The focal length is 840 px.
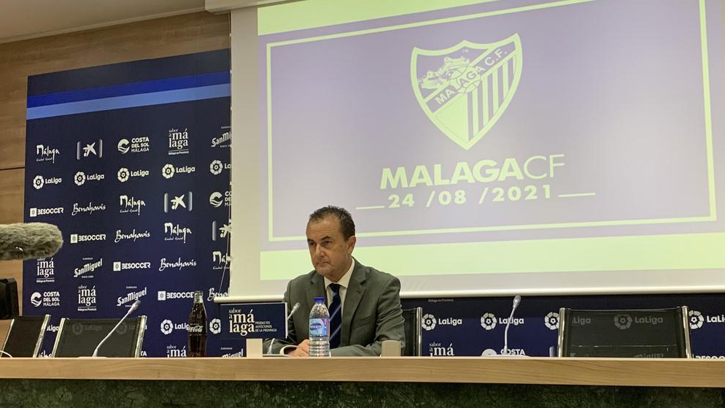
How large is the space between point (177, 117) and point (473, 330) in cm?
245

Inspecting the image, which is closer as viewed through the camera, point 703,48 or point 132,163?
point 703,48

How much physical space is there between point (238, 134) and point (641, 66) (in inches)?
96.0

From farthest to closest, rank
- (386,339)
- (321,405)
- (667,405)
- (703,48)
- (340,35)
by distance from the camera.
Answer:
(340,35), (703,48), (386,339), (321,405), (667,405)

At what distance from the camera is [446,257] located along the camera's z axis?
4651 mm

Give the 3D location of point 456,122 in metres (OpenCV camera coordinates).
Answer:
(0.53, -0.46, 4.71)

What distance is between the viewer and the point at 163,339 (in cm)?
551

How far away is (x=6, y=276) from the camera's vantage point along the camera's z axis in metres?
6.21

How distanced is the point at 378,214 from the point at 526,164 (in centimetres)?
91

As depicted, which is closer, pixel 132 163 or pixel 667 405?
pixel 667 405

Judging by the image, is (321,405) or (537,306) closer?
(321,405)

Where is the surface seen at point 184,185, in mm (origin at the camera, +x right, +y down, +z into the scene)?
(-1175, -125, 5556)

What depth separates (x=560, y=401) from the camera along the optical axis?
200 cm

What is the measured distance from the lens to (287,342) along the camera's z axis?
10.8 ft

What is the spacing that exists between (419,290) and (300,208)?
90 centimetres

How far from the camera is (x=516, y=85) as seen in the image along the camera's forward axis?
4.59 m

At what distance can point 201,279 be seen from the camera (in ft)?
17.8

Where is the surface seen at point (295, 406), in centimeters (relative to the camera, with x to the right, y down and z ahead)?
(-18, 56, 231)

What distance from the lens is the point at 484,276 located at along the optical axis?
14.9 feet

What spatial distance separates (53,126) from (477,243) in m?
3.27

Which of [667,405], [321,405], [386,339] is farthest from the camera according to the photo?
[386,339]

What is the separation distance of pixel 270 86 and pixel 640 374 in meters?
3.70

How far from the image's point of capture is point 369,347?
10.6 ft
